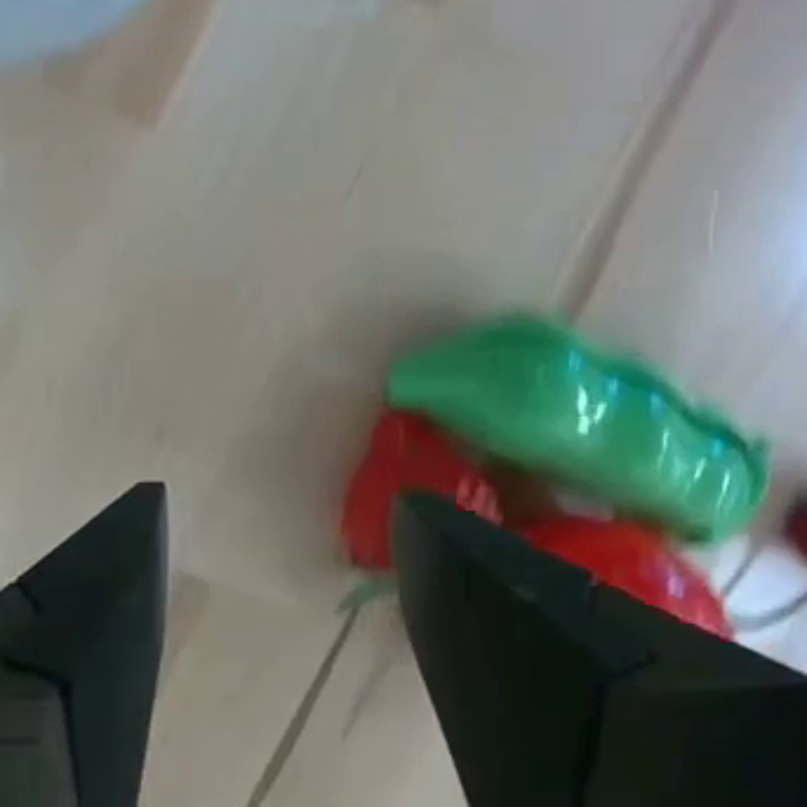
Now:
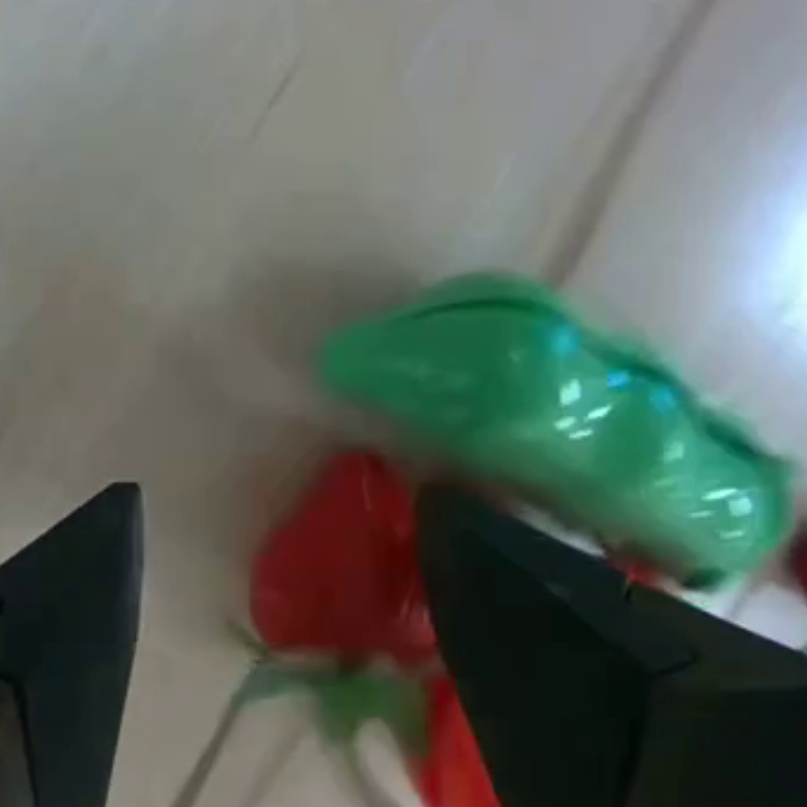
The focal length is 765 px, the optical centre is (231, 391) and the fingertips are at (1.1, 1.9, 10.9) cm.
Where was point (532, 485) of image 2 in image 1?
[557, 465]
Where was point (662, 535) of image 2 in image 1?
[661, 503]
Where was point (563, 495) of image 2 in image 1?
[579, 474]
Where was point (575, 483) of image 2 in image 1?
[589, 466]
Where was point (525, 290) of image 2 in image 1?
[541, 329]
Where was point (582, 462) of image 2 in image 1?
[593, 451]
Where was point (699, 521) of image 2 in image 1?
[691, 493]
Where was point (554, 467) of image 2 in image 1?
[572, 454]
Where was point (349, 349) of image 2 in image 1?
[412, 370]
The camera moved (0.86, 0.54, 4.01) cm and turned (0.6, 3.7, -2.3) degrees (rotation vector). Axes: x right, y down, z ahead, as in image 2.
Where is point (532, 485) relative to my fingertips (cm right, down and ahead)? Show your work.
Match in image 1: (557, 465)
Lens distortion: small
Corrected for the turn = (557, 465) rotated by (-0.6, -3.7, 2.3) degrees = (497, 483)
Shift in x = 497 − 532 = -35 px
Pixels from centre = 497 − 231 = 266 px
Depth = (focal length × move right − pixels from centre × move ahead) / shift = (765 × 0.86 − 266 × 4.01) / (-35) = (657.9 − 1066.66) / (-35) = -408.76 / (-35) = 11.7 cm
Right of the camera = (x − centre x) × depth / focal length = (532 − 231) × 11.7 / 765 = 4.6 cm
Down from the camera = (y − centre y) × depth / focal length = (485 − 391) × 11.7 / 765 = 1.4 cm
From the fingertips = (right, down, depth) − fingertips = (4.6, 1.4, 11.7) − (1.1, 1.9, 10.9) = (3.5, -0.5, 0.8) cm
Would the fingertips close on that exact spot? maybe
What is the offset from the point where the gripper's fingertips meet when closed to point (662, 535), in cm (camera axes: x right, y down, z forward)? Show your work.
Match in image 1: (661, 503)
Lens distortion: small
Corrected for the turn = (661, 503) rotated by (-0.6, -3.7, 2.3) degrees = (594, 523)
Shift in x = 594 − 662 = -68 px
Pixels from centre = 594 − 231 = 363 px
Depth = (focal length × move right − pixels from centre × move ahead) / shift = (765 × 0.86 − 363 × 4.01) / (-68) = (657.9 − 1455.63) / (-68) = -797.73 / (-68) = 11.7 cm
Right of the camera = (x − centre x) × depth / focal length = (662 − 231) × 11.7 / 765 = 6.6 cm
Down from the camera = (y − centre y) × depth / focal length = (535 − 391) × 11.7 / 765 = 2.2 cm
From the fingertips = (right, down, depth) − fingertips = (6.6, 2.2, 11.7) − (1.1, 1.9, 10.9) = (5.5, 0.3, 0.8) cm
Would the fingertips close on that exact spot? no
